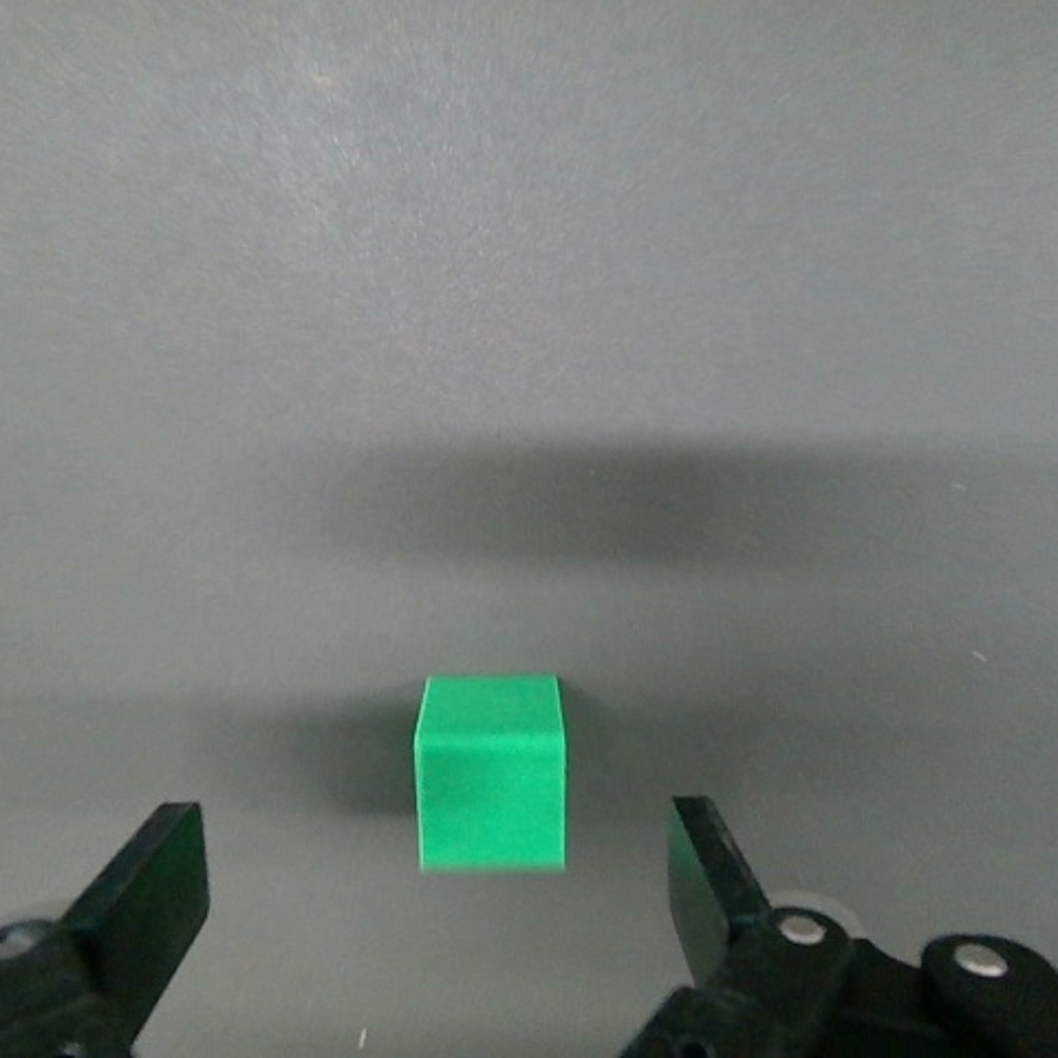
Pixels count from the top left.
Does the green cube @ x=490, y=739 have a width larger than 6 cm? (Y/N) N
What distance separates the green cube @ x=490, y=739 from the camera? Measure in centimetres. 19.2 cm
